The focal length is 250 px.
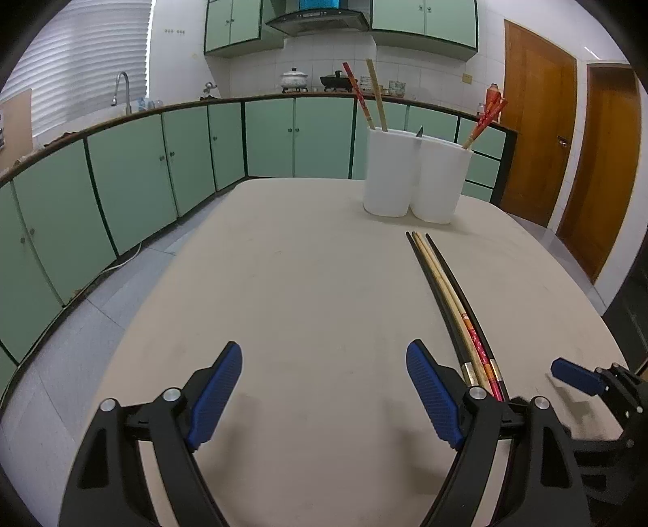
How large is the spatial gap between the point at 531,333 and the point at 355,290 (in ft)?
0.614

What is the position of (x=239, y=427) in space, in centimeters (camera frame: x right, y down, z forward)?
(-5.0, 8.9, 12.1)

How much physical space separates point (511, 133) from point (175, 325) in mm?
2021

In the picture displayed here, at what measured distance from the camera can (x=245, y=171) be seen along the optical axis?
200.2 cm

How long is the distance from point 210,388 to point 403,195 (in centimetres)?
32.9

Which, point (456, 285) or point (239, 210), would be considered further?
point (239, 210)

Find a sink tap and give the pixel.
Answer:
(127, 95)

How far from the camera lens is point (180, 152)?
121.0 cm

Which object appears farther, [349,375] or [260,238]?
[260,238]

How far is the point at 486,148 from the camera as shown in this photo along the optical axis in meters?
1.298

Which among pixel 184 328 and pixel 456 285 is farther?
pixel 456 285

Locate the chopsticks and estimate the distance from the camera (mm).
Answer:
(450, 299), 207 mm

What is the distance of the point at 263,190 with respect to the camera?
41.2 centimetres

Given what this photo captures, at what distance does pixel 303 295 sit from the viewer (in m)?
0.213

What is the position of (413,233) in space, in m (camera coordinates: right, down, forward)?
(0.116, -0.055, 0.305)

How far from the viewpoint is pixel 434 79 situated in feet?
4.838

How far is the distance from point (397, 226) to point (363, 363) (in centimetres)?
21.7

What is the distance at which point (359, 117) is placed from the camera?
4.886ft

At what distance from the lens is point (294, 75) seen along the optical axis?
1.548 metres
